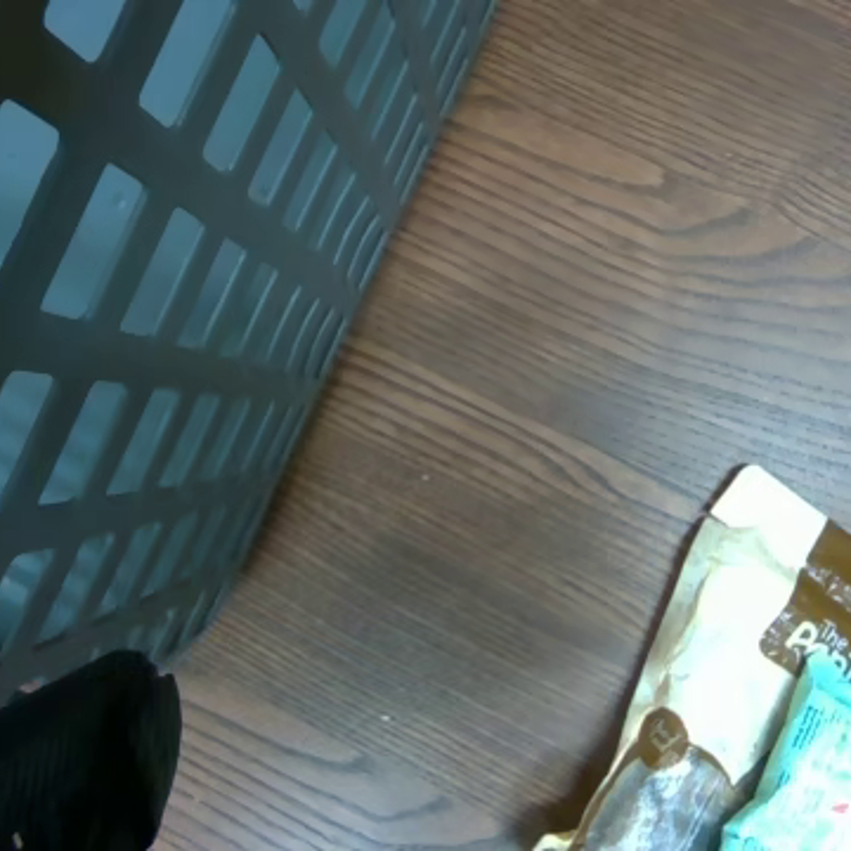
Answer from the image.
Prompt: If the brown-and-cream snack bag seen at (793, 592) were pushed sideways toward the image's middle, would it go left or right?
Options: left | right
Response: left

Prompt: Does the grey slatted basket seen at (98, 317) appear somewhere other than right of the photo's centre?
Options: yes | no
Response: yes

